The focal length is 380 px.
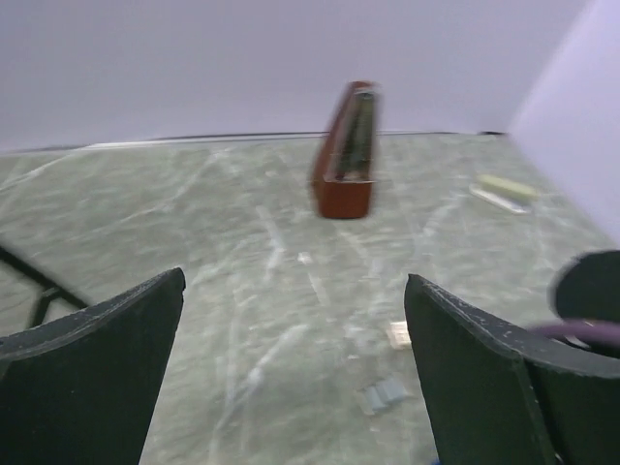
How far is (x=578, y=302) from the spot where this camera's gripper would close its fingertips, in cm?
18.5

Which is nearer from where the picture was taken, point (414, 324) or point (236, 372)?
point (414, 324)

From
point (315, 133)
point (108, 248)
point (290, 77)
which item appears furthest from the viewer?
point (315, 133)

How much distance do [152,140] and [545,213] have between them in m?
0.77

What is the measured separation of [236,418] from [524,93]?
36.40 inches

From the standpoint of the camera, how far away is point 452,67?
0.78 m

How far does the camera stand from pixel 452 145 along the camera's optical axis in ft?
2.81

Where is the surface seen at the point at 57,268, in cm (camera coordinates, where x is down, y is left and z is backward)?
(4.3, 32.0, -47.9)

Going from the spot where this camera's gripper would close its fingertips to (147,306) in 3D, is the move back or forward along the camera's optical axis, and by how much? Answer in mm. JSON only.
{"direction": "back", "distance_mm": 32}

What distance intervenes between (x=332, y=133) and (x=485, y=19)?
0.43m

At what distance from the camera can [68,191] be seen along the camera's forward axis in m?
0.57

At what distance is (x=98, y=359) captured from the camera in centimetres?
9.1

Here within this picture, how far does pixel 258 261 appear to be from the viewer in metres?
0.54

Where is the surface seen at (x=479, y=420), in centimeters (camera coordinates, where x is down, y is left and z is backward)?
(4.1, -3.7, -8.2)

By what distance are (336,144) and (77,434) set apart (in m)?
0.52

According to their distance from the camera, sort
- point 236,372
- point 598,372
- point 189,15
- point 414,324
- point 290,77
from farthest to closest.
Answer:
point 290,77 → point 189,15 → point 236,372 → point 414,324 → point 598,372

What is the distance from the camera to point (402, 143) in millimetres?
826

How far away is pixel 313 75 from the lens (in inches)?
27.93

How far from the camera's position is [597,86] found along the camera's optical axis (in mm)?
745

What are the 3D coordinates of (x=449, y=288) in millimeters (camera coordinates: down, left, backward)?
(80, -211, -569)

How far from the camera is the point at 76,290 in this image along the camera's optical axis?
1.522 ft

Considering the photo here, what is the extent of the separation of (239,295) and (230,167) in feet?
0.89

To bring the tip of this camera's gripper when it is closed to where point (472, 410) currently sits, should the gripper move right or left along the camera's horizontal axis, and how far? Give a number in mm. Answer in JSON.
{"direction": "right", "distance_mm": 43}

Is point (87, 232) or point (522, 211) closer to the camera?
point (87, 232)

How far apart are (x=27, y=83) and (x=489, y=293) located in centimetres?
77.8

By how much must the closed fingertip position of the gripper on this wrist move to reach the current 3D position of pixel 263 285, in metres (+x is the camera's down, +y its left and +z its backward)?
(0.051, 0.056, -0.367)

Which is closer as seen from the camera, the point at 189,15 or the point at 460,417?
the point at 460,417
